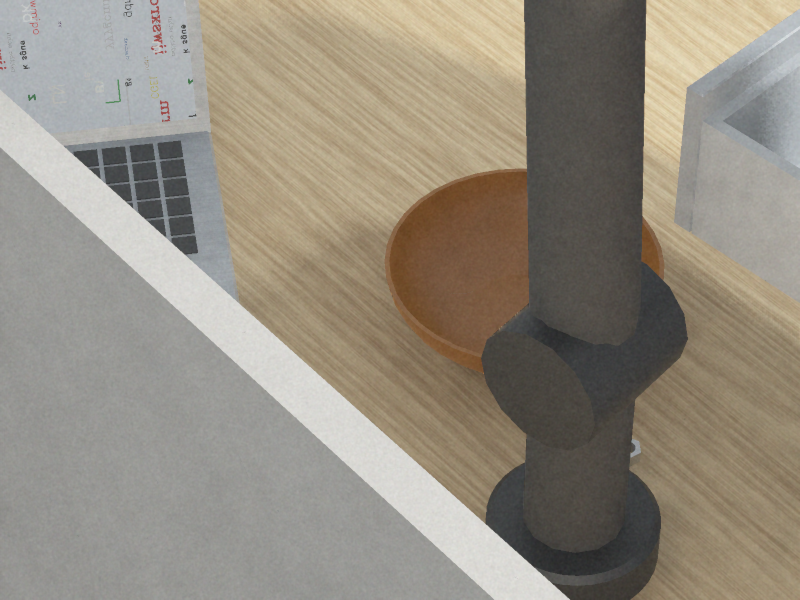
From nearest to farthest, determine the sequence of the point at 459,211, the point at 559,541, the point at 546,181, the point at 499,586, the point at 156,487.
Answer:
1. the point at 499,586
2. the point at 156,487
3. the point at 546,181
4. the point at 559,541
5. the point at 459,211

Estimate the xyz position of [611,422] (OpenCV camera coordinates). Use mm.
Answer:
(117, 68, 1565)

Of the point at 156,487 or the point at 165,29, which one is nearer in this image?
the point at 156,487

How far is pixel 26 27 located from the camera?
74.65 inches

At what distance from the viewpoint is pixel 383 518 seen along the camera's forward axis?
101.5 cm

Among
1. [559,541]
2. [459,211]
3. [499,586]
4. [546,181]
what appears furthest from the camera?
[459,211]

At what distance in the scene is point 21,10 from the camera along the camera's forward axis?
1892mm

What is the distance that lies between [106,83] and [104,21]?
42mm

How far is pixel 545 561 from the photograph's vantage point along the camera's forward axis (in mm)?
1632

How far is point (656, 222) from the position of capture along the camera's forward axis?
1.886m

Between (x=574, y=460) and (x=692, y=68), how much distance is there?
0.500m

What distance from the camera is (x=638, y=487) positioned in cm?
167.2

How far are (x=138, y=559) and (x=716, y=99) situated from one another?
528mm

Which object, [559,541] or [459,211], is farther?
[459,211]

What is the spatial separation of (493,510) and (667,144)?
15.20 inches

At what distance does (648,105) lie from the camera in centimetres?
197.0

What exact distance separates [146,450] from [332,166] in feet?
2.546

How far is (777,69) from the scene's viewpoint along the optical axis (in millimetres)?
1641

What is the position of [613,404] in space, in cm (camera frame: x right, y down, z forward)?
(11.5, 5.6, 152.7)

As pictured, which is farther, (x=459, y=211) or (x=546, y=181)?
(x=459, y=211)

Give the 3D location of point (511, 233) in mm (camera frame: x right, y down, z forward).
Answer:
(73, -44, 1857)

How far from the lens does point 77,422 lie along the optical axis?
1.215 metres

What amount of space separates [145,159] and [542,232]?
0.502 meters
